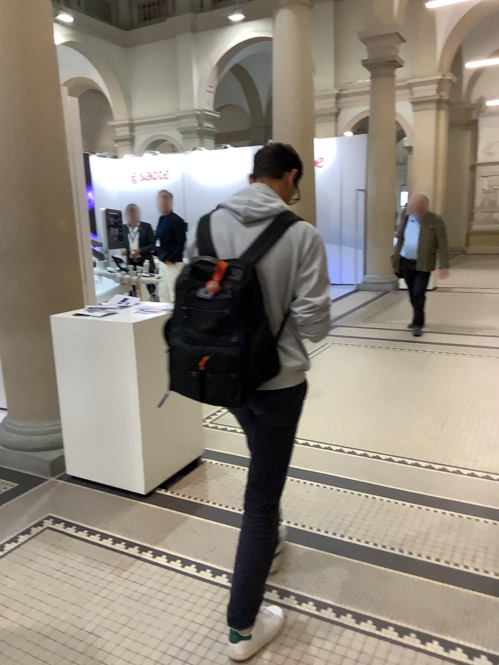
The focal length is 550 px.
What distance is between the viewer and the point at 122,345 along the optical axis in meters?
2.93

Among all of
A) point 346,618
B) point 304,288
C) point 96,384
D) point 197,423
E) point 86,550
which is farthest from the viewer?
point 197,423

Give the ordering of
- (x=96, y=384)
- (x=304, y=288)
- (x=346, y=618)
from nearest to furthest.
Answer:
1. (x=304, y=288)
2. (x=346, y=618)
3. (x=96, y=384)

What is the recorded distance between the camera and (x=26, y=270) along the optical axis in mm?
3316

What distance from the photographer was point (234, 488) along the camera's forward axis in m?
3.17

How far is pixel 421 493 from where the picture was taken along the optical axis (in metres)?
3.01

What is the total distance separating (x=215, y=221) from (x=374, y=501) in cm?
187

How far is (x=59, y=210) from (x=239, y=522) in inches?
83.6

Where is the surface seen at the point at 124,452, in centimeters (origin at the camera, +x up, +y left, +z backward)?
(-67, 70, -306)

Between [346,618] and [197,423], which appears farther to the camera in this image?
[197,423]

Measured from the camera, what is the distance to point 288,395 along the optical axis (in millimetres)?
1831

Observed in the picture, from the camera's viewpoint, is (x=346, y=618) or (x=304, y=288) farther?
(x=346, y=618)

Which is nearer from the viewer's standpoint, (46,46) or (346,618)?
(346,618)

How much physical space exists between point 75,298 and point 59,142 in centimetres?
94

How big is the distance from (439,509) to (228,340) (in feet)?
5.97

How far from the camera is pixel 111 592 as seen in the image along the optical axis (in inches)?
90.1

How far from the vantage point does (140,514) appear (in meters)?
2.88

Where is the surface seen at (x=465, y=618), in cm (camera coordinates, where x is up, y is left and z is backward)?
(-108, -81, -208)

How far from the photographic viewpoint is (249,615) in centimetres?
192

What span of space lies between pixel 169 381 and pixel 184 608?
1.04 m

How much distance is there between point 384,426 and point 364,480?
0.88 m

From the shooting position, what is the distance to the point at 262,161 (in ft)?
6.34

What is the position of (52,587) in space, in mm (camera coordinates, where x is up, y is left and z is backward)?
(-1085, 840, -2338)
